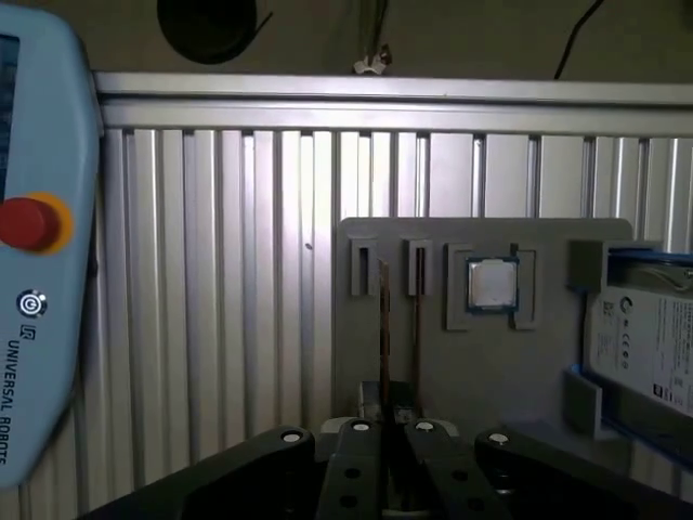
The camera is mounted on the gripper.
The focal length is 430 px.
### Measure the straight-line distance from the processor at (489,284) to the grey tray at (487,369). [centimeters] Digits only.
6.3

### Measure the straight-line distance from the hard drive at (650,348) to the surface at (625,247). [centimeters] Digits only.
6.1

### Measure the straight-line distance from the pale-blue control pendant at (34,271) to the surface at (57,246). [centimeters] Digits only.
2.1

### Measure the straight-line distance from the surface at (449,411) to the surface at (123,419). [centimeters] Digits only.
22.8

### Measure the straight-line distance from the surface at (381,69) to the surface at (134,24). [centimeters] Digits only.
71.0

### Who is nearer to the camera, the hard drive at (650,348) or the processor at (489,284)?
hard drive

